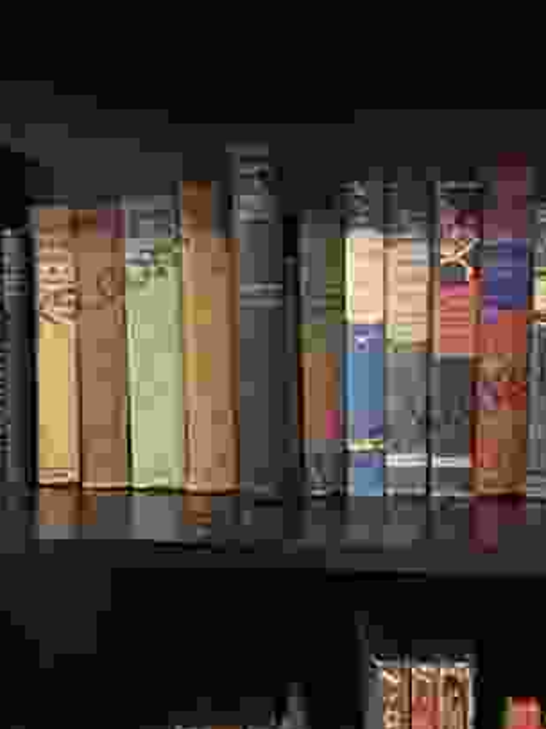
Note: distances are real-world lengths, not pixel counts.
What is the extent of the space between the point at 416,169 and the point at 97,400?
354mm

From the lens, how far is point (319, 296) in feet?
4.60

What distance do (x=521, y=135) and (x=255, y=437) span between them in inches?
14.9

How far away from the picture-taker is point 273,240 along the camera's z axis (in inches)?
54.4

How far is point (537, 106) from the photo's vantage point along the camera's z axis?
1577mm

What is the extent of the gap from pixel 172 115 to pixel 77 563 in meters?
0.47

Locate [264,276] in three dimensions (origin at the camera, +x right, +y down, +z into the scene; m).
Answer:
(-0.01, -0.06, 1.38)

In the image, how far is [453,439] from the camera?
1.41 meters

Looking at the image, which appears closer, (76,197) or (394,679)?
(394,679)

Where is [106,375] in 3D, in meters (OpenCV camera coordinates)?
(-0.13, 0.01, 1.42)

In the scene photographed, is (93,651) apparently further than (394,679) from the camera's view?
Yes

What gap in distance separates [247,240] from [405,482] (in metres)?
0.22

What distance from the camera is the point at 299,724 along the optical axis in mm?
1444

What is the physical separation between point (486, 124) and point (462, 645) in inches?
18.0

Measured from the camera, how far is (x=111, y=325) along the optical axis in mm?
1415

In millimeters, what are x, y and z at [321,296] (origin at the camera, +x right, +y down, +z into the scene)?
(36, -51, 1403)

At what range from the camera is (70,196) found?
5.19 feet

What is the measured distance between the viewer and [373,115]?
1.58m

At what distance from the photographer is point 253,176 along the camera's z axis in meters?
1.38

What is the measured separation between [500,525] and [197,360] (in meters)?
0.26
